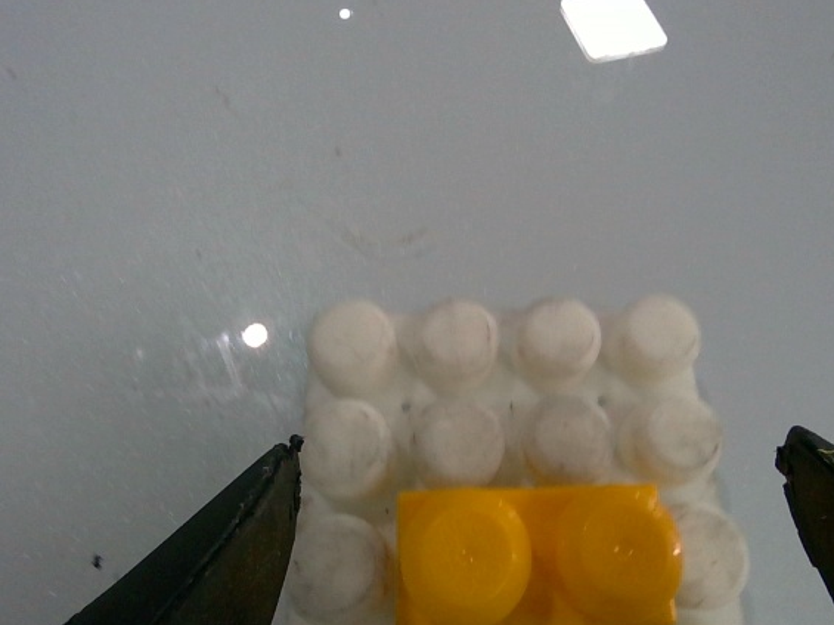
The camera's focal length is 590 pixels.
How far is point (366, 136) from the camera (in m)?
0.25
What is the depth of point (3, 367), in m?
0.20
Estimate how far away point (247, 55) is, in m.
0.27
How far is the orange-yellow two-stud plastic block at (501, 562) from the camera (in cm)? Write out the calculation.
Physical size ≈ 5.8 cm
Opposite edges: (400, 565), (680, 558)
Size in pixels = √((680 - 400)² + (565 - 558)²) = 280 px
Distance = focal length × physical size / size in pixels = 590 × 5.8 / 280 = 12.2 cm
